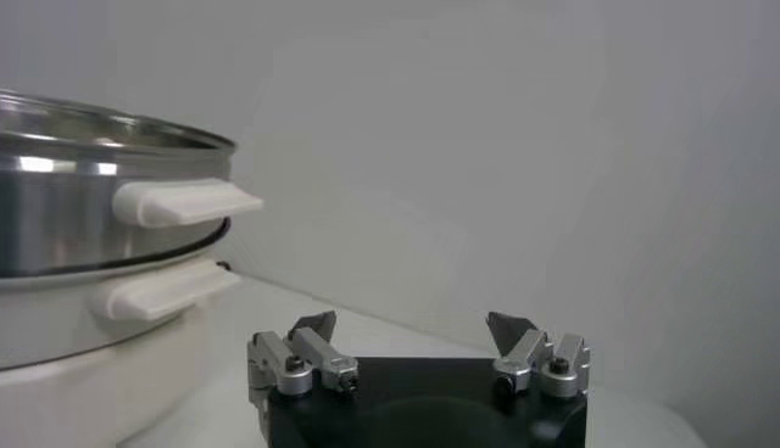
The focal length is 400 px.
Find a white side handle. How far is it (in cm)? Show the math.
Location: (184, 200)
Opposite edges: (112, 206), (261, 199)
Apparent size = sqrt((261 - 112)^2 + (206 - 199)^2) = 149 px
True size: about 9.5 cm
Distance = focal length * true size / apparent size = 400 * 9.5 / 149 = 25.5 cm
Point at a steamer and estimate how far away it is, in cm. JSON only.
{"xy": [85, 219], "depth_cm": 21.6}
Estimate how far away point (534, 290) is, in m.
0.53
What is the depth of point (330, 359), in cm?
15.4
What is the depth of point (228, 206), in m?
0.26
